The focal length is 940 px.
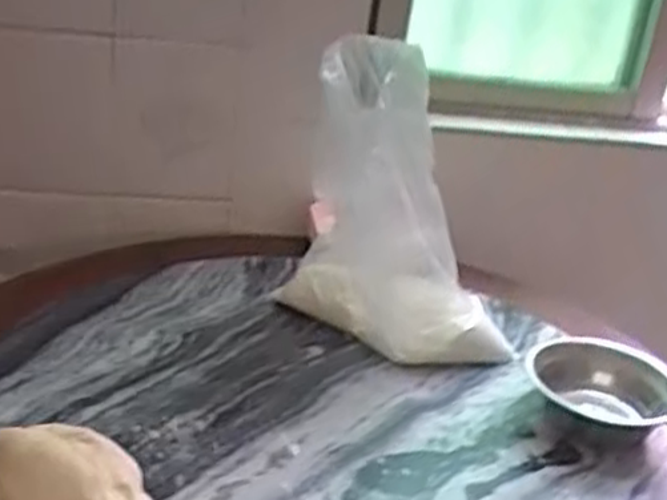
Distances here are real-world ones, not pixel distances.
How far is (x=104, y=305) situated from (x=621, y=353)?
56.6cm

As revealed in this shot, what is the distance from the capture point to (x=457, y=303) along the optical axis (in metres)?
1.017

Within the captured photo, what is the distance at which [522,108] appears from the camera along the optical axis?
1.299 meters

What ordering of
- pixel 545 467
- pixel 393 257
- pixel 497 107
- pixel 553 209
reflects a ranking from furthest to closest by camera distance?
pixel 553 209, pixel 497 107, pixel 393 257, pixel 545 467

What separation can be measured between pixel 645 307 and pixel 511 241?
1.133 feet

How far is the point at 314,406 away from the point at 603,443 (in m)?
0.280

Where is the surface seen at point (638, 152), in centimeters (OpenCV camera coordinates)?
(48.2, -15.5, 146.3)

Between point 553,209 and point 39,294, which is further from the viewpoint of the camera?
point 553,209

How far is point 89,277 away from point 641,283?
949mm

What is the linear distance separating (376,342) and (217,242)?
1.025 feet

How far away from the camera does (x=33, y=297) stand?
3.553 feet

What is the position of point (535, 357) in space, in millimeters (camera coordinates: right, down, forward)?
(212, 112, 972)

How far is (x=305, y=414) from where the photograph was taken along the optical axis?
895mm

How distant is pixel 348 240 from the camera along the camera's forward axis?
107.9 cm

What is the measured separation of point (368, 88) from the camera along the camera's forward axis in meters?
1.033

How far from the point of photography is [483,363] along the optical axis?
101.9cm

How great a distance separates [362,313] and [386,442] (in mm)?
215

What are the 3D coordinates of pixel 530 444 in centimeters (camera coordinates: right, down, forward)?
(18.8, 18.6, 88.6)

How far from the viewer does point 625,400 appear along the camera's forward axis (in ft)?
3.122

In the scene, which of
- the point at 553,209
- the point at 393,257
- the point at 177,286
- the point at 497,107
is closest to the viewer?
the point at 393,257

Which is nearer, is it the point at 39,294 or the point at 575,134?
the point at 39,294

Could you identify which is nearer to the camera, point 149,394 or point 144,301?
point 149,394

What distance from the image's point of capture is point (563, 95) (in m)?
1.314
